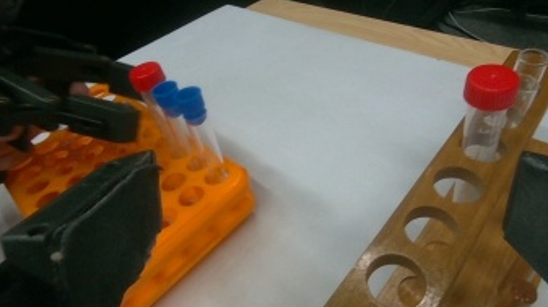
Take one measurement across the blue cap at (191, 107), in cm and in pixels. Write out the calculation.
Physical span ≈ 2.2 cm
Edges: (186, 88), (197, 124)
Span in pixels = √((197 - 186)² + (124 - 88)²) = 38 px
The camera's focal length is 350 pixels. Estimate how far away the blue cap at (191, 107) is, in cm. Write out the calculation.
Depth = focal length × physical span / span in pixels = 350 × 2.2 / 38 = 20.3 cm
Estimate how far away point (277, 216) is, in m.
0.275
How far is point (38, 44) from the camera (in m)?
0.249
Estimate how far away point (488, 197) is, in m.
0.159
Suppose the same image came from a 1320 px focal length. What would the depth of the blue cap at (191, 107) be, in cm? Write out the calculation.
Depth = focal length × physical span / span in pixels = 1320 × 2.2 / 38 = 76.4 cm
